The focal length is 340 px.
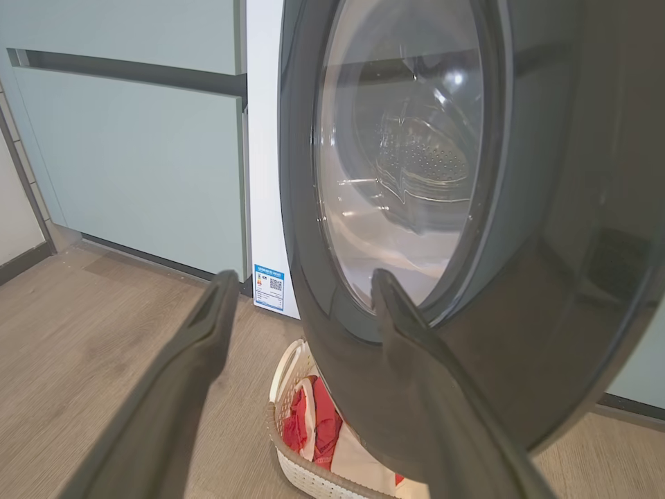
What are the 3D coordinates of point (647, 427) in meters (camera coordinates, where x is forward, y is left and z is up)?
(0.667, -0.606, -0.343)

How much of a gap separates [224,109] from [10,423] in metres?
0.645

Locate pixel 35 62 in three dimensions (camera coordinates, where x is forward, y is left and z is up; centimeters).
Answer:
(59.1, 56.2, 35.4)

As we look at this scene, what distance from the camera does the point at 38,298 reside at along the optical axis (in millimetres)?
770

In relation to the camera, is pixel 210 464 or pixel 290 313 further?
pixel 290 313

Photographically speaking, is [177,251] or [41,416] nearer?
[41,416]

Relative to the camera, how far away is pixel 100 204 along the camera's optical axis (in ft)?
2.446

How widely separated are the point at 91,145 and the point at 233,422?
23.52 inches

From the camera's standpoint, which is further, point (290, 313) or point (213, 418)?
point (290, 313)

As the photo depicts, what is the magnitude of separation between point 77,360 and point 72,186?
0.387 metres

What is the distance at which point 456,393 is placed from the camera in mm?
69

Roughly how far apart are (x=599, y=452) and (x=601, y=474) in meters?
0.042

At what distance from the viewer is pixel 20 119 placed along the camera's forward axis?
0.673m

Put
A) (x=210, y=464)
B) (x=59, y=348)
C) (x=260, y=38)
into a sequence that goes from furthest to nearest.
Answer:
(x=59, y=348)
(x=210, y=464)
(x=260, y=38)

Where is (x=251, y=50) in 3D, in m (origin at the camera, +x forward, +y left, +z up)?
(0.455, 0.112, 0.274)

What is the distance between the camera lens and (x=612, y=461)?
0.606 m

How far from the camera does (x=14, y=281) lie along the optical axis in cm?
80.5

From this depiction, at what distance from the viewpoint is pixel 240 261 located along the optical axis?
2.333ft

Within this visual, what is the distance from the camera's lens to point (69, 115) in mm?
624

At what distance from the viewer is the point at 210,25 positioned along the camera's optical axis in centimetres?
45.3

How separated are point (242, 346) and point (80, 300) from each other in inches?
16.64

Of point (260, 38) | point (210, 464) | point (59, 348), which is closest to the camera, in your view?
point (260, 38)

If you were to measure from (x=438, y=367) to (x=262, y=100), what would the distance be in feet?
1.642
